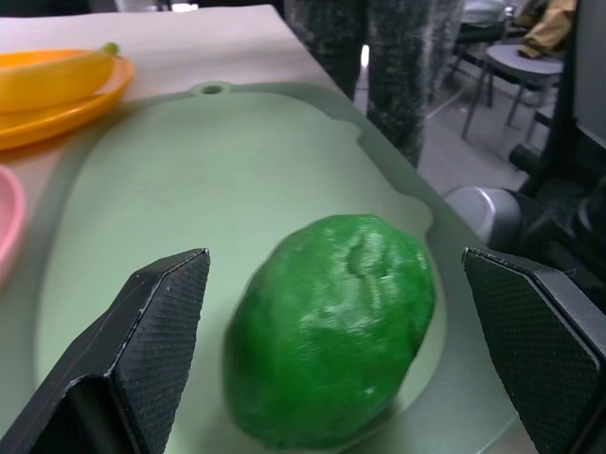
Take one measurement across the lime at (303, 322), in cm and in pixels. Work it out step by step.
Physical size: about 4.7 cm
Opposite edges: (244, 293), (407, 374)
Size in the image = sqrt((407 - 244)^2 + (374 - 293)^2) = 182 px
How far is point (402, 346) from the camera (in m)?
0.091
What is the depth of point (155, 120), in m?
0.277
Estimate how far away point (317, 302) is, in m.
0.089
